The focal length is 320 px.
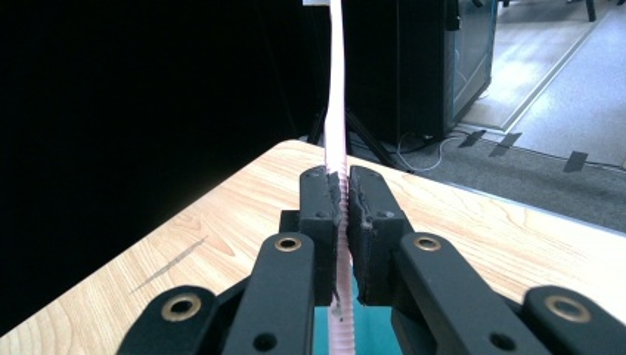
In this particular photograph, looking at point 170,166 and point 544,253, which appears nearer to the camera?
point 544,253

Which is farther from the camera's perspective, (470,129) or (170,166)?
(470,129)

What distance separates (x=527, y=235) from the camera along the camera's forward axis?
26.8cm

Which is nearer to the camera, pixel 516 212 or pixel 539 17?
pixel 516 212

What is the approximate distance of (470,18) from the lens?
51.40 inches

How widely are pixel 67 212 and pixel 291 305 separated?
92.6cm

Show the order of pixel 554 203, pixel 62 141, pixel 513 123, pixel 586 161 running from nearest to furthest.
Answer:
pixel 62 141 < pixel 554 203 < pixel 586 161 < pixel 513 123

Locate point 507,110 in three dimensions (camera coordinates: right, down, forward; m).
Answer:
(0.985, -0.338, 1.613)

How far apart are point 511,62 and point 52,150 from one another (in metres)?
2.371

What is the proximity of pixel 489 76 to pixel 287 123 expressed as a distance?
122.8cm

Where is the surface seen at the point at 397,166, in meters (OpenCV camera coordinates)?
(0.386, -0.048, 1.452)

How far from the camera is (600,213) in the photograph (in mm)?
1029

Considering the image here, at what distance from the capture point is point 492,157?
4.462ft

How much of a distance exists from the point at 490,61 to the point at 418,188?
1.707m

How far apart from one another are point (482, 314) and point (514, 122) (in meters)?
1.769

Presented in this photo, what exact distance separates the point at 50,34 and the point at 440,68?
1198 millimetres

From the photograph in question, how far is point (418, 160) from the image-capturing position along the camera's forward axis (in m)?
1.452

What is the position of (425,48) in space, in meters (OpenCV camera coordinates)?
(0.430, -0.488, 1.210)

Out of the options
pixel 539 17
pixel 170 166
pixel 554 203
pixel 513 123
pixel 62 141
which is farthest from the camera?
pixel 539 17

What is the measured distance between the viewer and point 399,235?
7.6cm

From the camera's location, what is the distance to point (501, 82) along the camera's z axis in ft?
6.114

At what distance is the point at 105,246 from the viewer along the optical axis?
854 mm

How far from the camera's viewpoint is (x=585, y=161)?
121.9cm
